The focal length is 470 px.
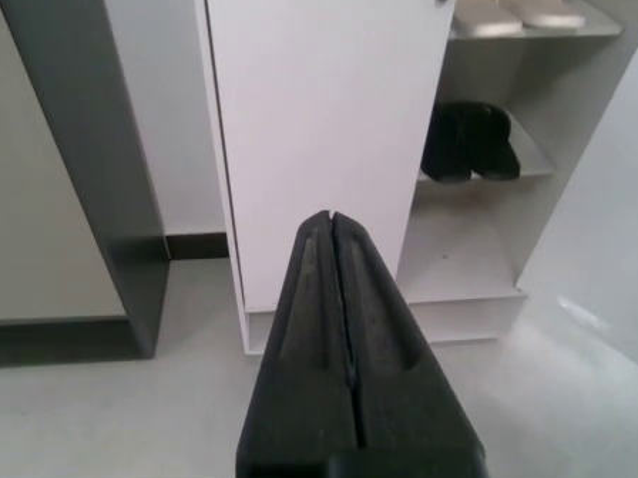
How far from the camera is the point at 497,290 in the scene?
0.881m

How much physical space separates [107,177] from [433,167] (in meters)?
0.519

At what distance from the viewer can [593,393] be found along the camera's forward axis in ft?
3.042

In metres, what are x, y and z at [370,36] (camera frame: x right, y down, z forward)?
(0.057, -0.227, 0.526)

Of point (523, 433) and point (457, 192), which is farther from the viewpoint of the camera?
point (457, 192)

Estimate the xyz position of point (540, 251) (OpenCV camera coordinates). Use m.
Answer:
(0.377, 0.021, 0.812)

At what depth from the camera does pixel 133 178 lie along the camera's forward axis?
0.863m

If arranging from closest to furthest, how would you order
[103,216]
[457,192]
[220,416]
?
1. [103,216]
2. [220,416]
3. [457,192]

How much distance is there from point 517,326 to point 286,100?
0.742 meters

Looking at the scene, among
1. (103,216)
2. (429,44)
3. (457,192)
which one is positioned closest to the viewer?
(429,44)

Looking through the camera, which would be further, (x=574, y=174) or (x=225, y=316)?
(x=225, y=316)

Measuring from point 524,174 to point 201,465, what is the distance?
741 millimetres

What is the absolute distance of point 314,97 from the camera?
1.861 ft

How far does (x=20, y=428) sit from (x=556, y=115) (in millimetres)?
1080

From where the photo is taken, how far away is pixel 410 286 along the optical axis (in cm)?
88.3

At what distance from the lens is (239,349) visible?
94.8cm

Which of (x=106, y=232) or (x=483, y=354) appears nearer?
(x=106, y=232)

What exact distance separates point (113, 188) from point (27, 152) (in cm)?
17.9

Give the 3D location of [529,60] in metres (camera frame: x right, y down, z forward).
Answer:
(0.373, -0.318, 0.850)

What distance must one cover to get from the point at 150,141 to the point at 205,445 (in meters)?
0.593

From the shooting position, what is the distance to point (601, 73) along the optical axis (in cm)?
66.5

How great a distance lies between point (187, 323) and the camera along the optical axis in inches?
38.56

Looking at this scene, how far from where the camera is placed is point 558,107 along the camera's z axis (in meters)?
0.766
